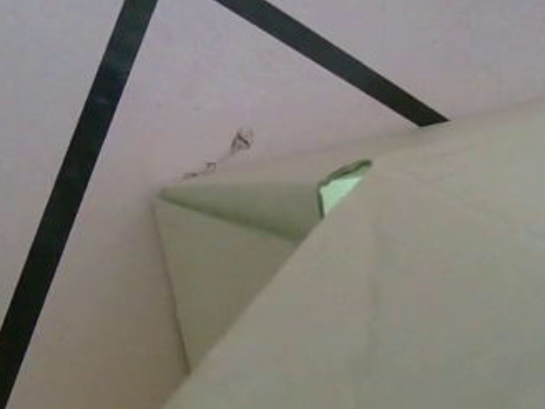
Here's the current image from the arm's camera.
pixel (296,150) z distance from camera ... 10.1 cm
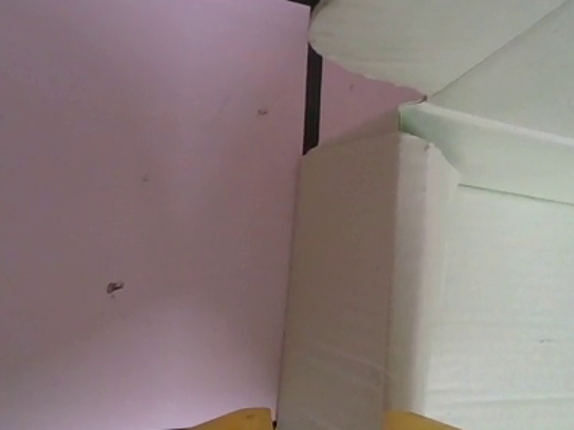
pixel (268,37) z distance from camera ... 13.2 cm
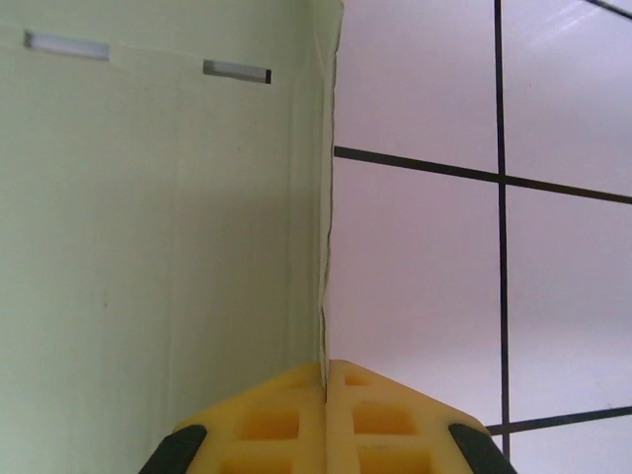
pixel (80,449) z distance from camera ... 10.0 cm
